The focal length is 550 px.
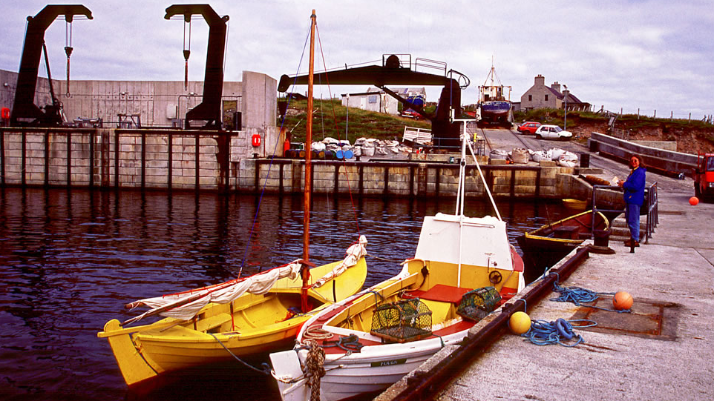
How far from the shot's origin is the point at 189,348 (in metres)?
7.45

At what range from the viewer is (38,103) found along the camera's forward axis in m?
40.5

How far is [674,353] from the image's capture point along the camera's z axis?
6.14 metres

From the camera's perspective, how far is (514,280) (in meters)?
9.70

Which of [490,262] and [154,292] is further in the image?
[154,292]

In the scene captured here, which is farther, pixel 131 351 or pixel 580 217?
pixel 580 217

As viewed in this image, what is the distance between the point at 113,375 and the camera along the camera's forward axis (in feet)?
26.9

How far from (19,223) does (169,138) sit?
48.3 ft

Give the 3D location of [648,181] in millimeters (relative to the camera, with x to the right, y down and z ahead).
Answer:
(17862, -1181, 33813)

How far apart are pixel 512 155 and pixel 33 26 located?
33934 millimetres

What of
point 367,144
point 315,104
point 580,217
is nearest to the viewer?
point 580,217

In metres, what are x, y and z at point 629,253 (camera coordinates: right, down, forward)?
(6.33, 1.22, 12.78)

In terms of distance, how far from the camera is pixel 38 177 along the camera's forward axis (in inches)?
1482

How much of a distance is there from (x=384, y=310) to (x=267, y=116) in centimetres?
3195

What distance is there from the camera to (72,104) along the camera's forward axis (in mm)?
42025

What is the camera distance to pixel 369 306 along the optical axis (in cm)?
855

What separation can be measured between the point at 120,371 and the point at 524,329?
5.83m

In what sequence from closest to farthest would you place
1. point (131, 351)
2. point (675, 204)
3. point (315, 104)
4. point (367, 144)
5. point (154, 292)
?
point (131, 351)
point (154, 292)
point (675, 204)
point (367, 144)
point (315, 104)

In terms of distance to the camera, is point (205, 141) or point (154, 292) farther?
point (205, 141)

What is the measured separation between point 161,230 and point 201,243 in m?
3.16

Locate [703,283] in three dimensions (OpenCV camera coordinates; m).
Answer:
(6.13, 1.47, 9.71)

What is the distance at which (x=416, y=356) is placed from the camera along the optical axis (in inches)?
260

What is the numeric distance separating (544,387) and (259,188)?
31.8m
